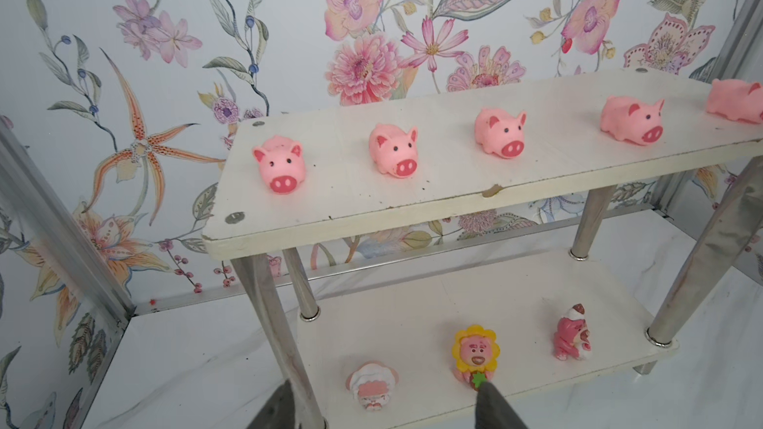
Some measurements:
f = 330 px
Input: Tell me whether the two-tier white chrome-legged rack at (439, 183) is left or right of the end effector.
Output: The two-tier white chrome-legged rack at (439, 183)? right.
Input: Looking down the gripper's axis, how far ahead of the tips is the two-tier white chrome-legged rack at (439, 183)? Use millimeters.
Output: I'd say 152 millimeters.
